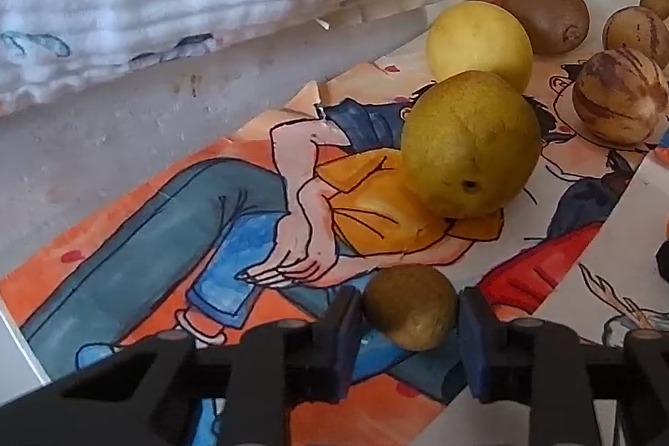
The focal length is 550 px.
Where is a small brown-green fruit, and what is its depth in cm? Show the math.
Position in the image: (410, 307)
Endpoints: (410, 265), (410, 352)
Apparent size = 352 - 265 = 87 px
Actual size: about 2.5 cm
Distance from the camera = focal length * actual size / apparent size = 550 * 2.5 / 87 = 15.8 cm
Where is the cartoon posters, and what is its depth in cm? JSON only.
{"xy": [229, 218], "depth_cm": 19.9}
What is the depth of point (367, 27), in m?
0.298
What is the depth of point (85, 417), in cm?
6.1
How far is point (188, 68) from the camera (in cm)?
21.9
